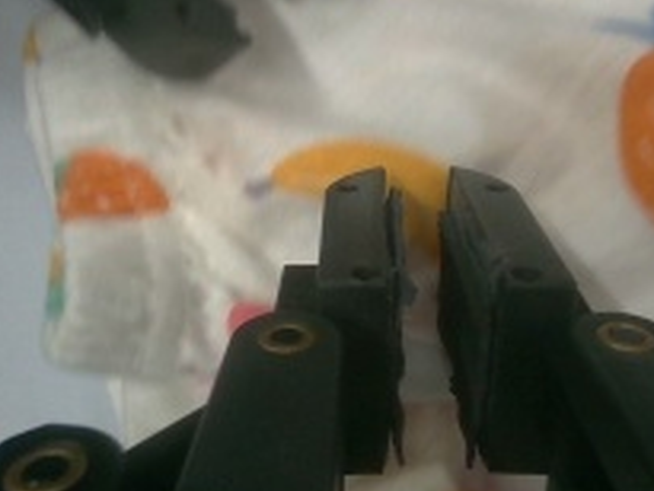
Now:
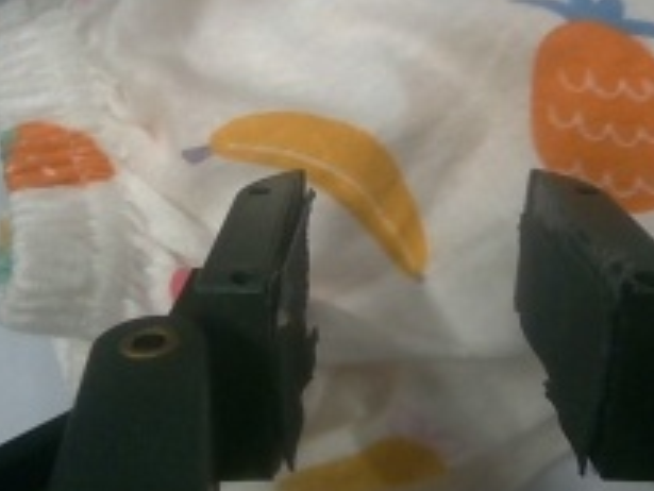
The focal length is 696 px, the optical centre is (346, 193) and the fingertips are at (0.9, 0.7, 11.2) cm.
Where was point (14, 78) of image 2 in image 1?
[68, 101]
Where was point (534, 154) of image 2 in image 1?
[625, 189]
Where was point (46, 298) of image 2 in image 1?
[99, 334]
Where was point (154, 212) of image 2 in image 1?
[213, 245]
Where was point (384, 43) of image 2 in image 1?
[456, 68]
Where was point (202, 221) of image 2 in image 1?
[263, 254]
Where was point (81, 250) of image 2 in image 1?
[136, 284]
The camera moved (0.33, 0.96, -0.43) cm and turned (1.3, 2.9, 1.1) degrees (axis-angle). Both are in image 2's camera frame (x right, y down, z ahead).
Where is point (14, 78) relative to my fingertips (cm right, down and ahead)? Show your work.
Match in image 1: (68, 101)
Lens distortion: small
Corrected for the turn = (68, 101) rotated by (-1.3, -2.9, -1.1) degrees = (25, 121)
Shift in y = 121 - 78 = 43 px
Pixels from centre = 121 - 193 = -72 px
Depth = (focal length · move down - pixels from centre · move ahead) / shift = (696 · 0.96 - (-72) · (-0.43)) / 43 = (668.16 - 30.96) / 43 = 637.2 / 43 = 14.8 cm
Right of the camera = (x - centre x) · depth / focal length = (14 - 346) · 14.8 / 696 = -7.1 cm
Down from the camera = (y - centre y) · depth / focal length = (78 - 193) · 14.8 / 696 = -2.4 cm
From the fingertips = (right, down, depth) - fingertips = (-7.1, -2.4, 14.8) - (0.9, 0.7, 11.2) = (-8.0, -3.1, 3.6) cm
If I closed now, would that point be between the fingertips? no
